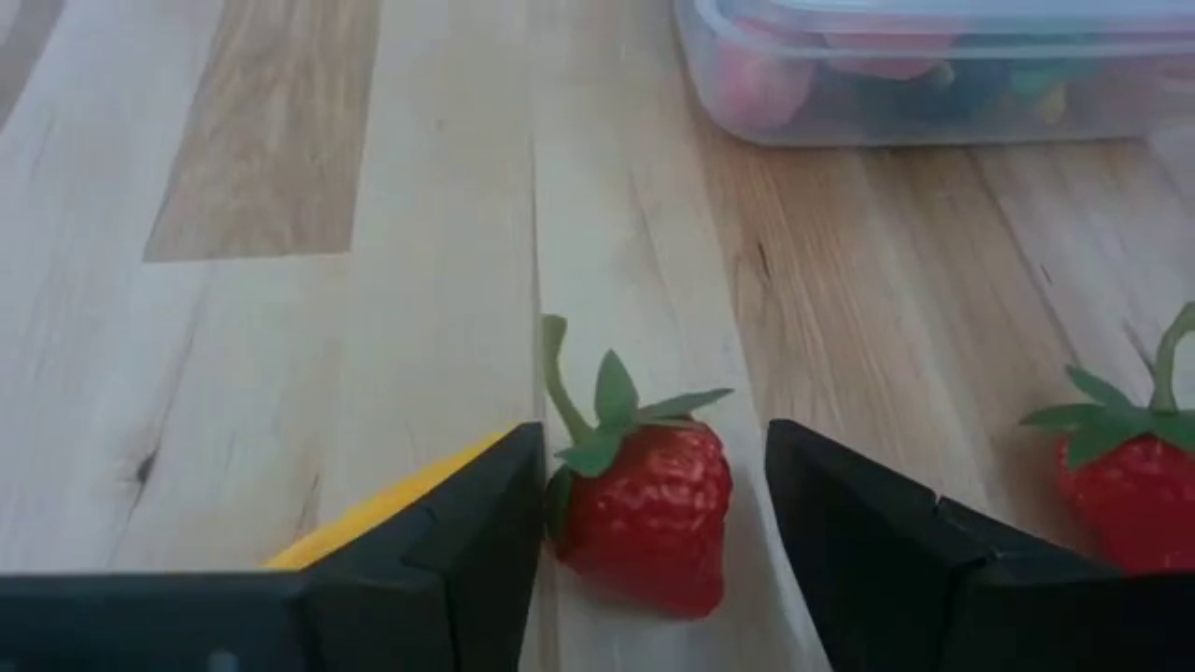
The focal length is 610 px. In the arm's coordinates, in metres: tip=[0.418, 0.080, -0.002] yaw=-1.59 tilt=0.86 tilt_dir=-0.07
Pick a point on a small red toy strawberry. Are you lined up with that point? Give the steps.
Small red toy strawberry: pixel (641, 504)
Spot straight below the gripper: (659, 442)
Gap right in the image ≈ -0.005 m
Gap up in the image ≈ -0.014 m
Image right, in the arm's axes = (cos(yaw), sin(yaw)) = (cos(-1.59), sin(-1.59)) = (-0.019, -1.000)
Image up, in the arm's axes = (-sin(yaw), cos(yaw)) = (1.000, -0.019)
Move = gap right × image right + gap up × image up = -0.005 × (-0.019, -1.000) + (-0.014) × (1.000, -0.019) = (-0.014, 0.005) m
New position = tip + move = (0.418, 0.080) + (-0.014, 0.005) = (0.404, 0.085) m
Distance to move = √((-0.014)² + 0.005²) = 0.015 m
Lined up (within 0.02 m)? 0.015 < 0.02, so yes
